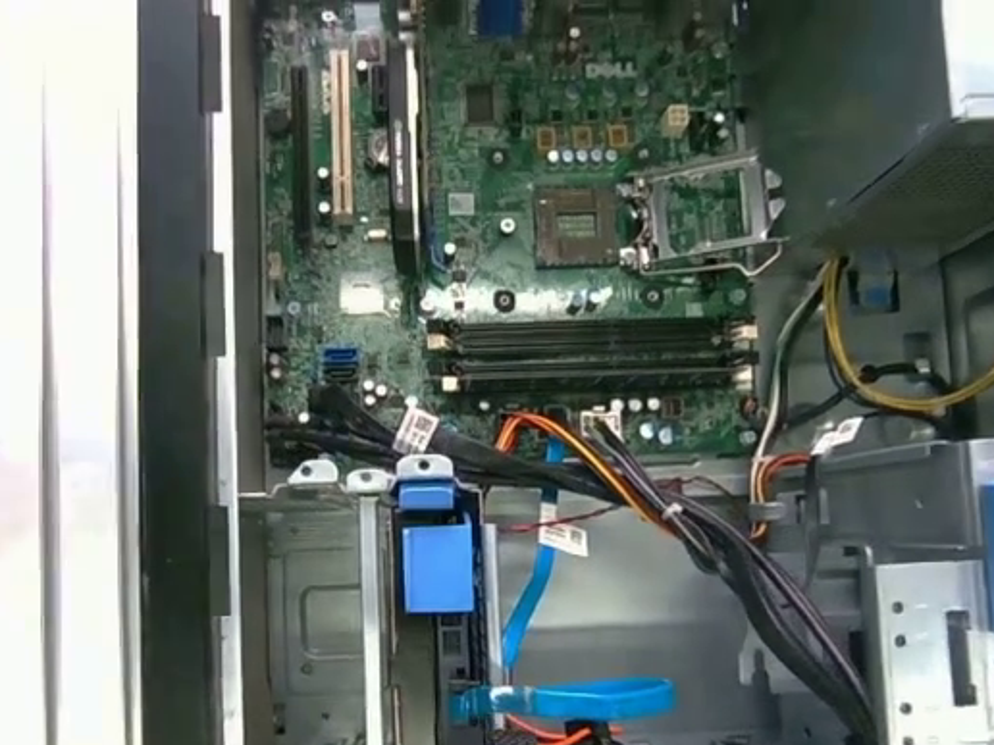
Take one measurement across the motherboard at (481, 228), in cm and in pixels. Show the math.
Real span ≈ 24.5 cm
Endpoints: (266, 228), (769, 228)
Span in the image = 769 - 266 = 503 px
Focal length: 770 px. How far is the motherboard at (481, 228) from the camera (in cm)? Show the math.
Depth = focal length · real span / span in the image = 770 · 24.5 / 503 = 37.5 cm
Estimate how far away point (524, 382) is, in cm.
36.7
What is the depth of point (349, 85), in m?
0.384
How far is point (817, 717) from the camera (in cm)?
34.0
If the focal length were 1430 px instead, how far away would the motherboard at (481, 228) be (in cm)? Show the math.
Depth = focal length · real span / span in the image = 1430 · 24.5 / 503 = 69.7 cm
